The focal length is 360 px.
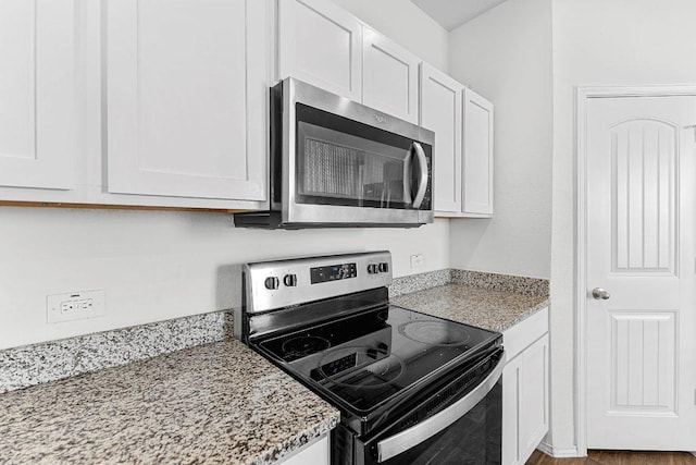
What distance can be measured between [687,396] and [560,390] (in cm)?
69

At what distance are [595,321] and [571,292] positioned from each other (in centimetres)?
22

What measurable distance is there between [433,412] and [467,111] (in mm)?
1625

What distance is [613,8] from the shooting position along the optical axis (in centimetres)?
206

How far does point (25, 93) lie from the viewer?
2.41 feet

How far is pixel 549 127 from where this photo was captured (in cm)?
212

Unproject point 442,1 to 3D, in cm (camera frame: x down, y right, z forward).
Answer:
(-142, 58, 223)

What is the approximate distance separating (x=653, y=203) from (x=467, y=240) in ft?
3.38

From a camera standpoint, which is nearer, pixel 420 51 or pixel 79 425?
pixel 79 425

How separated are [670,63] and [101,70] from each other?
269 cm

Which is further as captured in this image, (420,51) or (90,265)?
(420,51)

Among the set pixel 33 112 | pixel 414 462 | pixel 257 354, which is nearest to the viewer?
pixel 33 112

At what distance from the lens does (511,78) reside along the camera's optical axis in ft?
7.44

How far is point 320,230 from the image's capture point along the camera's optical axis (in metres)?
1.71

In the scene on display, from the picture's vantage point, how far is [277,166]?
1128 millimetres

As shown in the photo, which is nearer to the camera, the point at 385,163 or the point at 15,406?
the point at 15,406

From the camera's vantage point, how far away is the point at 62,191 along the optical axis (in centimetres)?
79

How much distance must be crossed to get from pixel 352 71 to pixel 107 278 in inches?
43.1

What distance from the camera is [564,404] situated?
2.12 metres

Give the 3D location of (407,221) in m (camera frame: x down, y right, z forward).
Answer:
(-0.04, 0.24, 1.49)

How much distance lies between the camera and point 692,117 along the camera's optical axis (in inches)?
79.3

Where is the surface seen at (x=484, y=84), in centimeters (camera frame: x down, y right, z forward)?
(-97, 90, 239)

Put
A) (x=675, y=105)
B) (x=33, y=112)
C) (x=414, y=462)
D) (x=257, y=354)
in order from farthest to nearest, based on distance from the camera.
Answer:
1. (x=675, y=105)
2. (x=257, y=354)
3. (x=414, y=462)
4. (x=33, y=112)
